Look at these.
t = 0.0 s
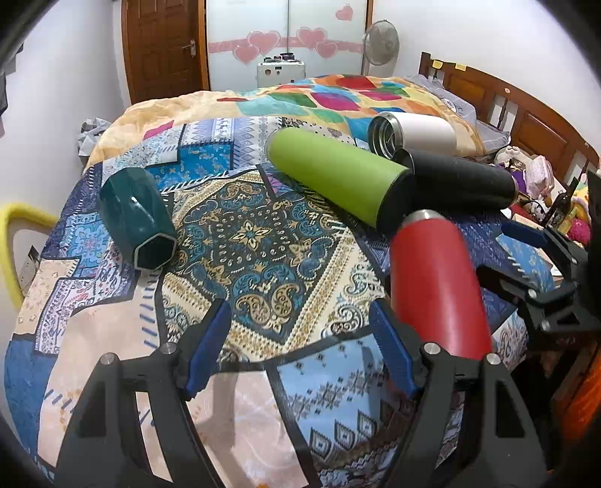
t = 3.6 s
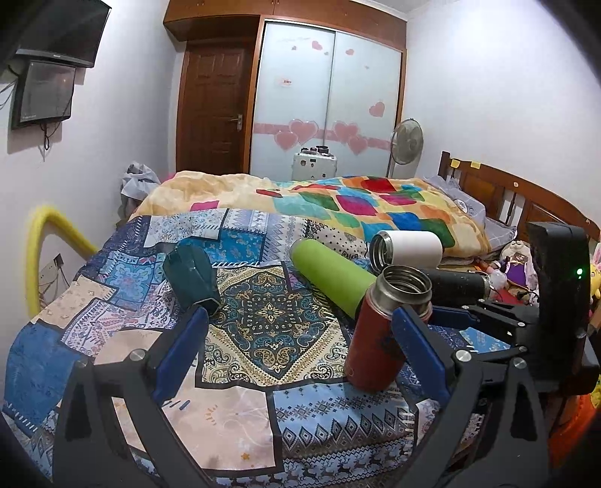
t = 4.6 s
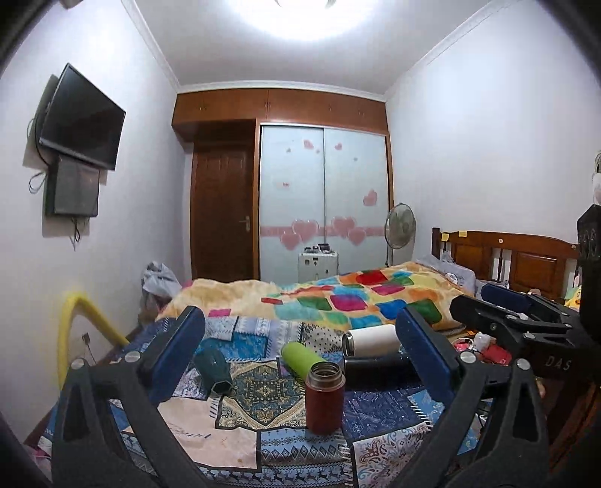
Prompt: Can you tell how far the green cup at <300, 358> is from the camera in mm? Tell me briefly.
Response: 454 millimeters.

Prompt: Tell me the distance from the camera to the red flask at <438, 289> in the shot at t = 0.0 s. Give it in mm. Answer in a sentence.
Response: It's roughly 101 millimeters from the lens.

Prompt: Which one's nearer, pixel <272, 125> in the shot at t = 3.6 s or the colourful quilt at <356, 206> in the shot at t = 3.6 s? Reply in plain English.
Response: Closer: the colourful quilt at <356, 206> in the shot at t = 3.6 s

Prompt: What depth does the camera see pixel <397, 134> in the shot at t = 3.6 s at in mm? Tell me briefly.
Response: 1632 millimeters or so.

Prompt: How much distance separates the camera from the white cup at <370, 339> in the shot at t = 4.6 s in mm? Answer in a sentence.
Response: Its depth is about 494 millimeters.

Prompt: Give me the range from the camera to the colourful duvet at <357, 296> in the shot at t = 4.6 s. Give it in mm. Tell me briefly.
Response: 1096 millimeters.

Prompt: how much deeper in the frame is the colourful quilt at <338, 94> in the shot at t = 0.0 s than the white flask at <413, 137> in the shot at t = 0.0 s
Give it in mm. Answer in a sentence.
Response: The gap is 476 millimeters.

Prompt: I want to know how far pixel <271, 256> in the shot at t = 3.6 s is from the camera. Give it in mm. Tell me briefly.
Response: Maybe 577 millimeters.

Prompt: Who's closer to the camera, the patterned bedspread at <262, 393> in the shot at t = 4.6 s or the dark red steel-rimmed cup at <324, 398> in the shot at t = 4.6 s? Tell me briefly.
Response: The dark red steel-rimmed cup, it seems.

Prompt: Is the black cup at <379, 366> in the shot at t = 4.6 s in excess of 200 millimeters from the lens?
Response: yes

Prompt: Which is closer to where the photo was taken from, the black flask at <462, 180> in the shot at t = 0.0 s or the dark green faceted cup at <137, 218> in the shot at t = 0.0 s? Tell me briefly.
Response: Closer: the dark green faceted cup

